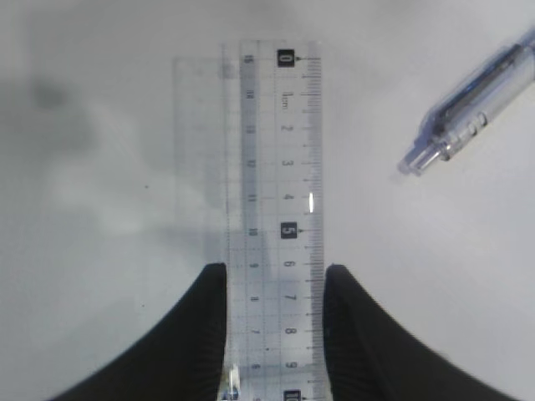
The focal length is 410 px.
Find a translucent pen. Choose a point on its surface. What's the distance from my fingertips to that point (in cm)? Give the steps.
Where the fingertips would meet: at (275, 295), depth ≈ 12.0 cm
Translucent pen: at (472, 104), depth ≈ 15.3 cm
Ahead = object depth - fingertip depth = 15.3 - 12.0 = 3.3 cm
Right of the fingertips ≈ 7.3 cm
Down from the fingertips ≈ -6.2 cm
Distance = √(ahead² + right² + down²) = √(3.3² + 7.3² + (-6.2)²) = 10.1 cm
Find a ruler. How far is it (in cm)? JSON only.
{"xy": [280, 210], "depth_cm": 15.6}
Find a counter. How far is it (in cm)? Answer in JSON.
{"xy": [101, 210], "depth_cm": 15.5}
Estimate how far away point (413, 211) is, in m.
0.161
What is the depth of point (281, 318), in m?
0.158
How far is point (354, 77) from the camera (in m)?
0.155
